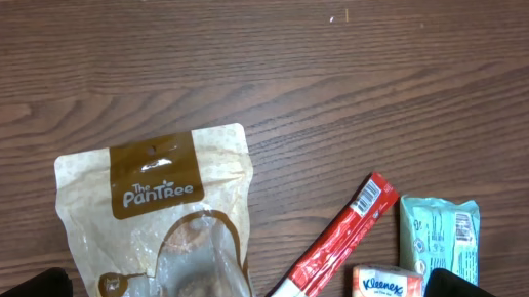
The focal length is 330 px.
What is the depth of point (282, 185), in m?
0.298
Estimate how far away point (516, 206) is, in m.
0.333
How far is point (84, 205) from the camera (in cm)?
25.4
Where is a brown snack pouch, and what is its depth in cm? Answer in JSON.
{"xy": [152, 203], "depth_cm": 25.3}
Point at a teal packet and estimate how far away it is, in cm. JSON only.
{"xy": [439, 226], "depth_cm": 29.6}
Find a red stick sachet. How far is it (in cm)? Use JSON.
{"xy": [314, 270], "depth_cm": 28.6}
